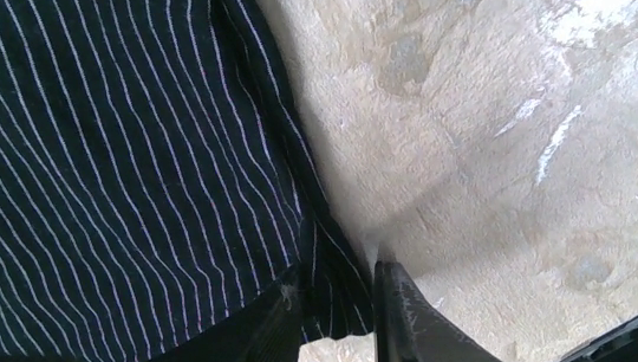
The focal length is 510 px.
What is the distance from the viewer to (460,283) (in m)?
0.147

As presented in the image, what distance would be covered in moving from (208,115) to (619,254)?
119 millimetres

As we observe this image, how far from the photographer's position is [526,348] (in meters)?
0.154

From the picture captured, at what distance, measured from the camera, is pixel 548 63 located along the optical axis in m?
0.116

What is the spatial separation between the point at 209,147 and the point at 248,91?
19mm

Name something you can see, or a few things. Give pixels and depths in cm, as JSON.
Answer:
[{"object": "hem", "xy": [338, 284], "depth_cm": 15.1}]

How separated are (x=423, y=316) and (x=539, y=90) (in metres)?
0.062

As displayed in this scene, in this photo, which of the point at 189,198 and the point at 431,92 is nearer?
the point at 431,92

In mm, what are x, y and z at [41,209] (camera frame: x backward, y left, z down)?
(-156, 80, 8)

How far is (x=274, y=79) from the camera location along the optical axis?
5.01 inches

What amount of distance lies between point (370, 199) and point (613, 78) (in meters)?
0.068

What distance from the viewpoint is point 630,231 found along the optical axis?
13.1 centimetres

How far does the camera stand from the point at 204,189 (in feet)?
0.473

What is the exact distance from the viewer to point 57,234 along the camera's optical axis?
15.9 cm

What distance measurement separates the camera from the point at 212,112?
13.5 cm

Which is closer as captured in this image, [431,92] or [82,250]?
[431,92]

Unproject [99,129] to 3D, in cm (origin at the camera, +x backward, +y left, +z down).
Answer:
(-14.2, 5.8, -1.4)
